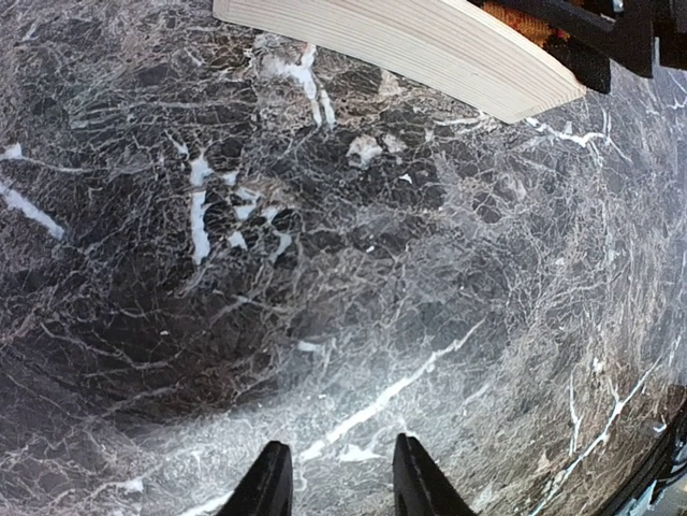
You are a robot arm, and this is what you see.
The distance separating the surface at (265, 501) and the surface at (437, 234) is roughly 5.1 inches.
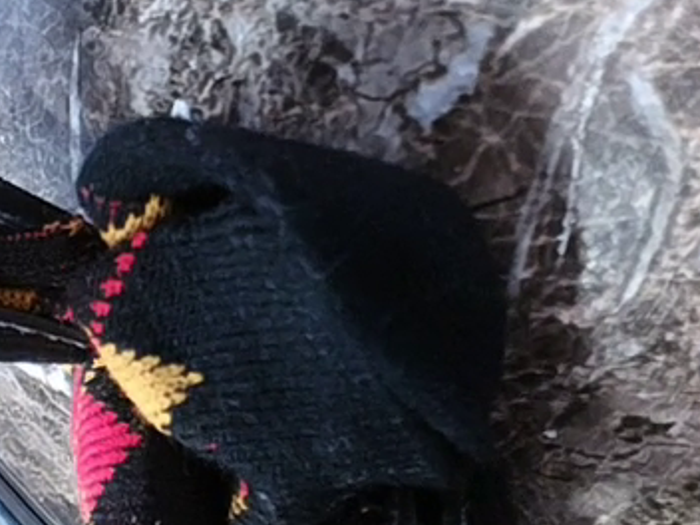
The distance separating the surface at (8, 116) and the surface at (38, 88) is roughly 0.7 inches.
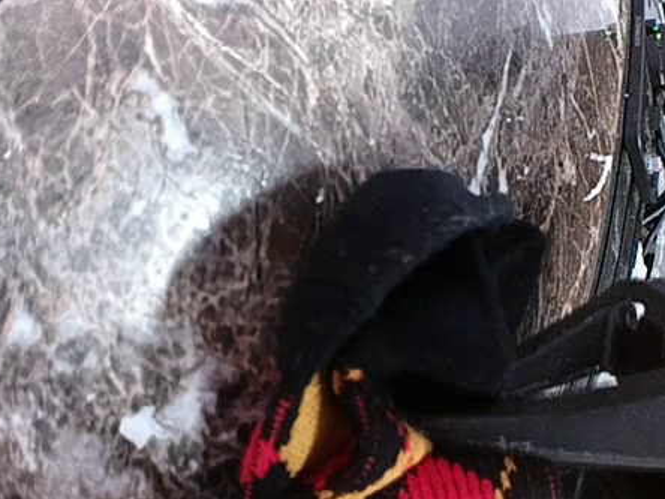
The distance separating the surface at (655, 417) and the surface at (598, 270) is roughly 6.6 inches.
